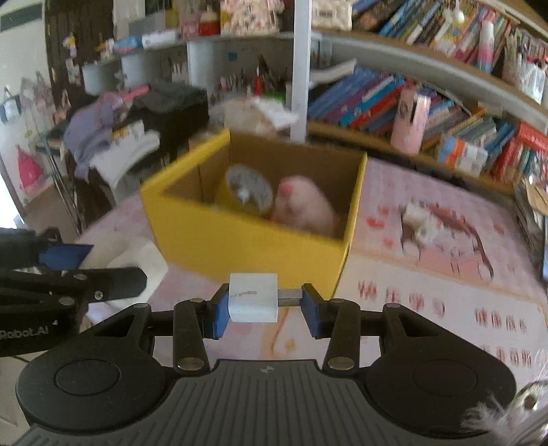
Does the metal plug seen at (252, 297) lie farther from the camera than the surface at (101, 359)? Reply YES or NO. YES
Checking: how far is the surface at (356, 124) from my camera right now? 67.1 centimetres
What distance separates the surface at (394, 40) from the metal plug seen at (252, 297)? 68.0 centimetres
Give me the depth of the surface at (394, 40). 44.7 centimetres
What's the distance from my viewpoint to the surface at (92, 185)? 76.2 centimetres
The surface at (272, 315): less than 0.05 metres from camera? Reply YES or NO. NO
